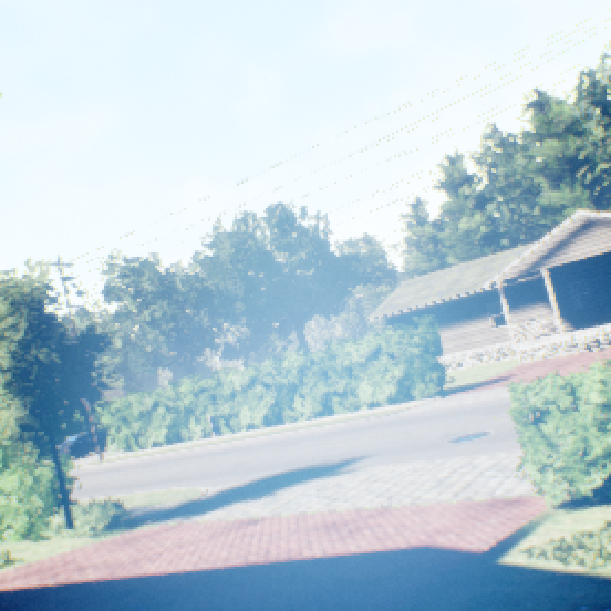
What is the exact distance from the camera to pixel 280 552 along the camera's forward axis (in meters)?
10.5

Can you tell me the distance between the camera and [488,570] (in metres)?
7.97

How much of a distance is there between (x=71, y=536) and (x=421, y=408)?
14494 mm

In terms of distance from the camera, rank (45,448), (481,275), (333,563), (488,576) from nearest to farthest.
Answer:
(488,576) < (333,563) < (45,448) < (481,275)

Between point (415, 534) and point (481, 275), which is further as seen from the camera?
point (481, 275)

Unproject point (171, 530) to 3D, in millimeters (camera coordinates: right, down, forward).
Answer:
(-2856, 4808, 15189)

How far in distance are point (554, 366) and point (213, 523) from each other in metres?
21.0

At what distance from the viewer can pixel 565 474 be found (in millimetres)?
9772

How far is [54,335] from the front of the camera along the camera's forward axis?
59.4 ft

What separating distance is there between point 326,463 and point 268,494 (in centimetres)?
311

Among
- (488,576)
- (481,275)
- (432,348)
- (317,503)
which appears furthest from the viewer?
(481,275)

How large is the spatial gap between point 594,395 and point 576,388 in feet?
1.12

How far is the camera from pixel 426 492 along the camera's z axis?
13.0 m

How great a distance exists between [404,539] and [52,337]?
1044cm

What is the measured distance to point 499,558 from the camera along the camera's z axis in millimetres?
8318

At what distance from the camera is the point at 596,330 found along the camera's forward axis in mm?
34565

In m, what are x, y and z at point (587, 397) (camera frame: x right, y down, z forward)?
(3.85, 1.26, 9.71)

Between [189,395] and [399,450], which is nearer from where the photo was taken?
[399,450]

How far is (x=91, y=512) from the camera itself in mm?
16858

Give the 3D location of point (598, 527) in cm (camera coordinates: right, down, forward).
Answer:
(354, 269, 862)

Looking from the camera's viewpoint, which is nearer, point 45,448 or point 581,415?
point 581,415

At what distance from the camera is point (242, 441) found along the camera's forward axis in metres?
31.6

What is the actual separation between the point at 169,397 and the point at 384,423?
16.8m
